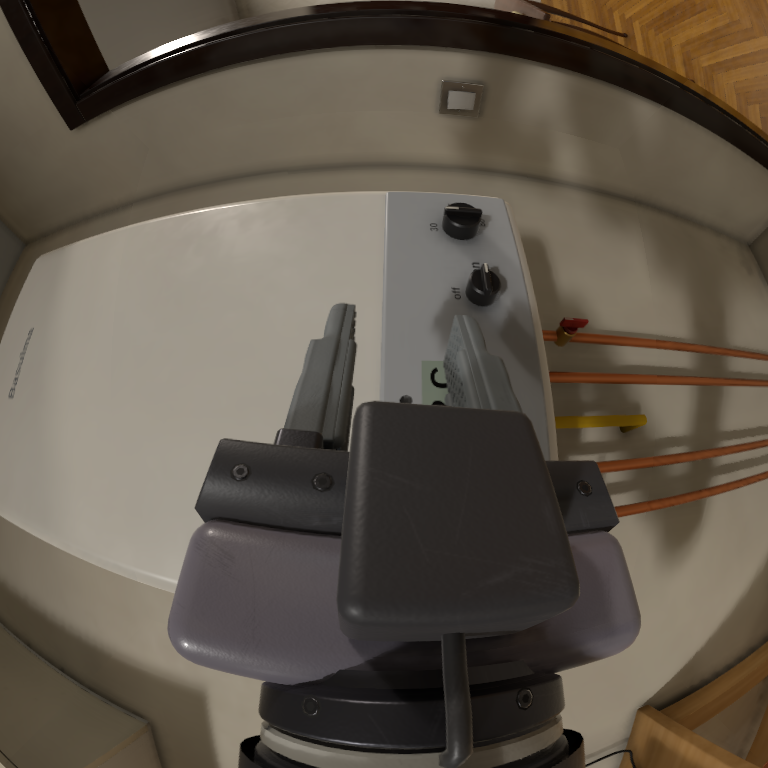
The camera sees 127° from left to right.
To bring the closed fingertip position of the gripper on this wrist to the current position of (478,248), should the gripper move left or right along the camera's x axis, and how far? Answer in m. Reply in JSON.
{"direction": "right", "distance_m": 0.076}

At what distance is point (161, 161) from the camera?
2.103 feet

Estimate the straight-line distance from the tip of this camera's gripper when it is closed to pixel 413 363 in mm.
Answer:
95

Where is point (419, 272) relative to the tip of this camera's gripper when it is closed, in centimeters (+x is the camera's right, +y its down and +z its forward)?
(2.1, -7.0, 12.1)

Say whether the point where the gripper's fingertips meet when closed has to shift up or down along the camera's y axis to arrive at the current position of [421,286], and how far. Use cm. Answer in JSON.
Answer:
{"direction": "up", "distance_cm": 5.7}

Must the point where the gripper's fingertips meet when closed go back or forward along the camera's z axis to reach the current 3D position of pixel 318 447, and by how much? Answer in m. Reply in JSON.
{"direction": "back", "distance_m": 0.071}

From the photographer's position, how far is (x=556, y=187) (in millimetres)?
714

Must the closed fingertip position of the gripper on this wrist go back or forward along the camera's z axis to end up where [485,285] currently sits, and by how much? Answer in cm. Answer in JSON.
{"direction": "forward", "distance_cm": 8.7}

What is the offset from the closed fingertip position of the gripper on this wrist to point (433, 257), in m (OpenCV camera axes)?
(0.034, -0.086, 0.127)

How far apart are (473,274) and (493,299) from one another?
2.5 cm

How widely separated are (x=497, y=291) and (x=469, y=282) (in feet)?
0.074

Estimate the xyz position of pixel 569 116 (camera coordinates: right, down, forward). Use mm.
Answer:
(411, -593, 531)

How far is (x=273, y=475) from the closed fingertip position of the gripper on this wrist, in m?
0.102

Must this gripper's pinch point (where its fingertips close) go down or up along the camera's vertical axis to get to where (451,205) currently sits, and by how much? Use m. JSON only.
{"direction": "up", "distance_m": 0.138}

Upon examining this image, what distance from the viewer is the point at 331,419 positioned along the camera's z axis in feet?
0.313

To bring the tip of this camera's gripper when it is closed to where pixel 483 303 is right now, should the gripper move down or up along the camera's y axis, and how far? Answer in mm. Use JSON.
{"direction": "up", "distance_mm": 41}

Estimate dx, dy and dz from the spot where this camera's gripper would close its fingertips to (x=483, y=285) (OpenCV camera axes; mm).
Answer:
(67, -52, 91)

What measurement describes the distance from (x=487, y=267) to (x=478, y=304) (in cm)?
3.0

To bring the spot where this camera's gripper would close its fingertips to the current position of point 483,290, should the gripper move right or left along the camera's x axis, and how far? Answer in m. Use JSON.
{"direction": "right", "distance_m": 0.067}

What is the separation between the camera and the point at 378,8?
0.358 metres
